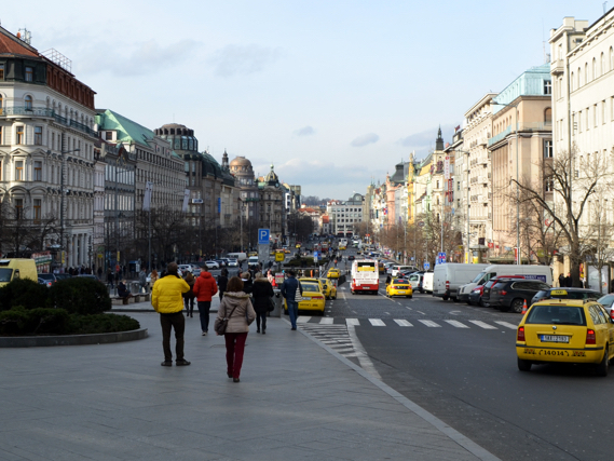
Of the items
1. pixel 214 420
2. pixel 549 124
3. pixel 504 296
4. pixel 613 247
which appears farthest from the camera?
pixel 549 124

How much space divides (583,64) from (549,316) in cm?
4699

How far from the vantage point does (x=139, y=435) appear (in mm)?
8467

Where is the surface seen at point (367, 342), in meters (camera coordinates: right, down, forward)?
(1.62, 3.01, 21.79)

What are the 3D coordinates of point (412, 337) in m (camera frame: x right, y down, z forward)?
(3.11, 3.14, 23.90)

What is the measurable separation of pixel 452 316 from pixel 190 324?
565 inches

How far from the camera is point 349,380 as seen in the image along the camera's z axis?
12.9 metres

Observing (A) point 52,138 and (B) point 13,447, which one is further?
(A) point 52,138

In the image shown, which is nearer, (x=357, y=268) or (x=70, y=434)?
(x=70, y=434)

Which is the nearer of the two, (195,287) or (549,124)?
(195,287)

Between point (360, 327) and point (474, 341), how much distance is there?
570cm

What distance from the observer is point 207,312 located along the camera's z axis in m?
21.1

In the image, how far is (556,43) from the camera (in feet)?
214

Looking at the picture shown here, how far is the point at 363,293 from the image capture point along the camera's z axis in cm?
6399

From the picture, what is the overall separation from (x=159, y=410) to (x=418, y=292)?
60198 mm

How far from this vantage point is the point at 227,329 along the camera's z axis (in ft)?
41.5

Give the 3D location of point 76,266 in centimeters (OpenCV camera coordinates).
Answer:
(-2226, 343, 7839)

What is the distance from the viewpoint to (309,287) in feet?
121

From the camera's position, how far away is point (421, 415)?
32.4 feet

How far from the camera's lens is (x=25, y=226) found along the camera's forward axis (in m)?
58.5

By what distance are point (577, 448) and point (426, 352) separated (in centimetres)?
1048

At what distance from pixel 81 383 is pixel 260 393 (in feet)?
8.94

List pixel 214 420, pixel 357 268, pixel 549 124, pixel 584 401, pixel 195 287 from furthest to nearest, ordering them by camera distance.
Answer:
1. pixel 549 124
2. pixel 357 268
3. pixel 195 287
4. pixel 584 401
5. pixel 214 420
